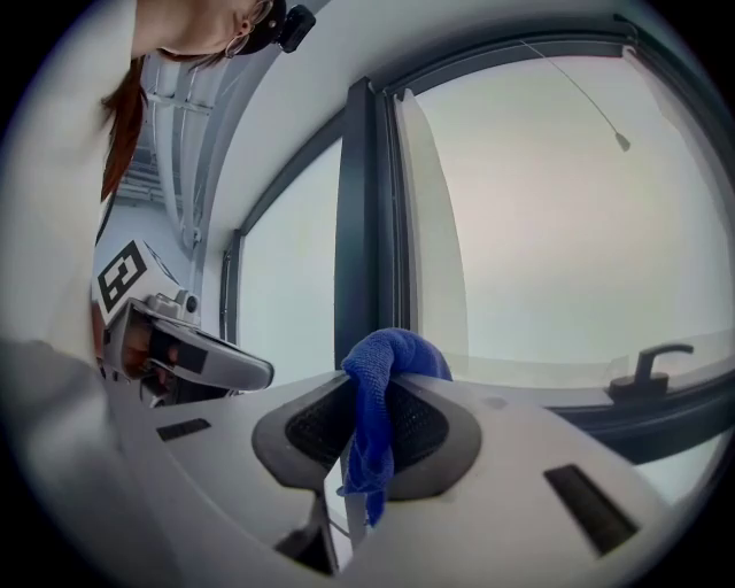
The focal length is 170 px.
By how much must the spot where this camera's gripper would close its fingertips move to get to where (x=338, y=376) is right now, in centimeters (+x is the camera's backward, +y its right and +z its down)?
(1.3, -1.2, -0.2)

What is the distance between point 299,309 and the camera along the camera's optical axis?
611mm

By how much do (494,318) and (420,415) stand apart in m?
0.251

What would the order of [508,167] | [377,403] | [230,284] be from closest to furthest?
[377,403], [508,167], [230,284]

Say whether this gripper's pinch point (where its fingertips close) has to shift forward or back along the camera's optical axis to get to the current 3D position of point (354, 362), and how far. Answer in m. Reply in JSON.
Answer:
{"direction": "back", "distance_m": 0.021}

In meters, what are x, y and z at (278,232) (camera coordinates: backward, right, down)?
(-0.815, -0.475, -0.295)

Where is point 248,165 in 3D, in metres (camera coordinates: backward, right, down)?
(-0.669, -0.622, -0.633)

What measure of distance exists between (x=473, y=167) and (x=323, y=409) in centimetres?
41.6

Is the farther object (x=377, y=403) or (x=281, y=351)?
(x=281, y=351)

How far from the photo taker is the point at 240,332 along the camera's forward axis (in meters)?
1.339

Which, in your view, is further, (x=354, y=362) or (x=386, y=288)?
(x=386, y=288)

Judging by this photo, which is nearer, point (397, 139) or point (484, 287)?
point (484, 287)

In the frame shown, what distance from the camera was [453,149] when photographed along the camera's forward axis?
29.0cm

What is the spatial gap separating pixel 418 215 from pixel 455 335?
248mm

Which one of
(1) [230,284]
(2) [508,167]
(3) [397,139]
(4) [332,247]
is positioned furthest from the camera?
(1) [230,284]

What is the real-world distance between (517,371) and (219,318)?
2819 millimetres

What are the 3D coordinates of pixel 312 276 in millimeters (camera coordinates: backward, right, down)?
(-562, -191, -44)

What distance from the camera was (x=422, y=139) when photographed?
334mm

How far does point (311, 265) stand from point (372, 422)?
0.550m

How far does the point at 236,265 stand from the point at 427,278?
1.772 meters

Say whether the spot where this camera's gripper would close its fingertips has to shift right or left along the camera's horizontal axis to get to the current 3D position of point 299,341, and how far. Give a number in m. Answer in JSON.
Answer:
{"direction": "left", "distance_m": 0.255}

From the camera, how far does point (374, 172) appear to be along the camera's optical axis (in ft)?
1.004

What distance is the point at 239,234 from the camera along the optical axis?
142.0 cm

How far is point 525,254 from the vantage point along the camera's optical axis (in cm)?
21.6

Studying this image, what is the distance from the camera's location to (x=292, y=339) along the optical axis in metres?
0.639

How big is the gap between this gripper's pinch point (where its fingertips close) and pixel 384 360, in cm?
3.0

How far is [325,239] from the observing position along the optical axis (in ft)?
1.737
